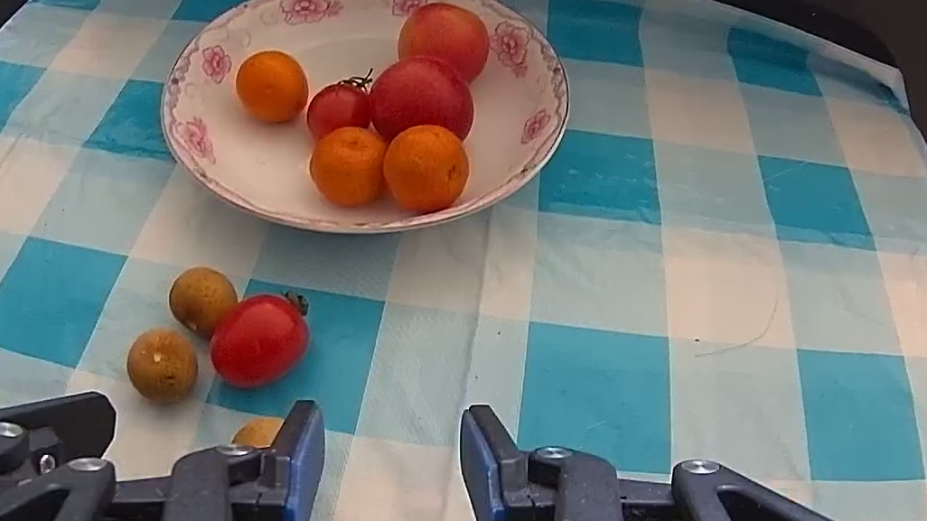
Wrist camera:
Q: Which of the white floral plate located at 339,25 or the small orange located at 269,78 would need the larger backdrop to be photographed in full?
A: The white floral plate.
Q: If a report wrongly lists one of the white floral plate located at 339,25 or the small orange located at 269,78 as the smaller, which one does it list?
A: The white floral plate.
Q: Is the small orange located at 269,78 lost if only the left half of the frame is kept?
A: No.
